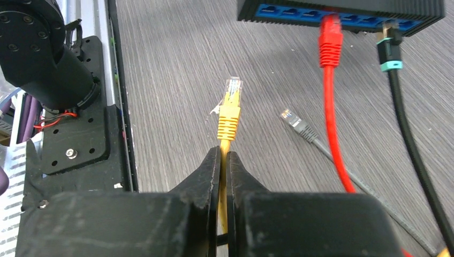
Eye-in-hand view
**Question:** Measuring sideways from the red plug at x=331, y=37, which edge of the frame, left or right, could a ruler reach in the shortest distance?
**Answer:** right

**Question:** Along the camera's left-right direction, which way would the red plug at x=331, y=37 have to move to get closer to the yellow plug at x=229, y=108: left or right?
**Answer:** left

